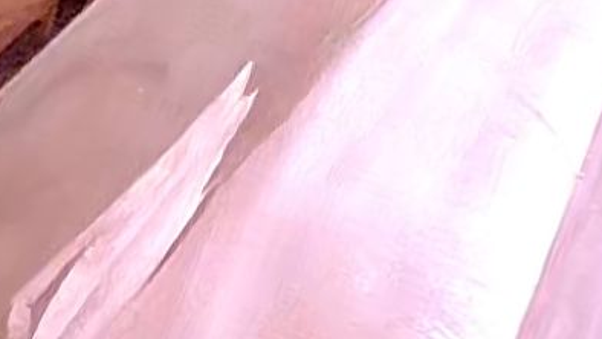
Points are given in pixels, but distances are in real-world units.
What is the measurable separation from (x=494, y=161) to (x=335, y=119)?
0.394ft

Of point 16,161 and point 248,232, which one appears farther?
point 16,161

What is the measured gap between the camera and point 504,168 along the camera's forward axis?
24.48 inches

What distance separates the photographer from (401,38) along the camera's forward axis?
24.94 inches

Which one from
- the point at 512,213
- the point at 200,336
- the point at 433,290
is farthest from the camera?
the point at 512,213

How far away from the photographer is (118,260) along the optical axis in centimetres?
46.9

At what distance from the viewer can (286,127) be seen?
56.5 cm

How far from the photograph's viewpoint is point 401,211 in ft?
1.862

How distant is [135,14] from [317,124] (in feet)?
0.877

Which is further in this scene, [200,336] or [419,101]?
[419,101]

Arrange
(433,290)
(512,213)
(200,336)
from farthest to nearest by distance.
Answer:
(512,213), (433,290), (200,336)

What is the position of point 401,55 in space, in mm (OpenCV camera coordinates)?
(70, -82, 626)

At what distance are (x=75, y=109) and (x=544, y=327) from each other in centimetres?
38.7

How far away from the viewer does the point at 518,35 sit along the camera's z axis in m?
0.691

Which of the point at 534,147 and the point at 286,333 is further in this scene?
the point at 534,147

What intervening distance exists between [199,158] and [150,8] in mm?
295

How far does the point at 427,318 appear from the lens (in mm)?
541

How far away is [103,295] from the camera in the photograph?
456 millimetres

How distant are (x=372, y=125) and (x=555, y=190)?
0.148m

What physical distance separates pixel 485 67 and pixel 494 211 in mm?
117

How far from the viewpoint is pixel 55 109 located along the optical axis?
2.241 feet

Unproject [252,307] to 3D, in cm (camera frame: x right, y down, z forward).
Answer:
(-2.8, 7.9, 49.3)

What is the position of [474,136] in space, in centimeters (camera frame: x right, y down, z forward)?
(11.9, -2.4, 62.1)
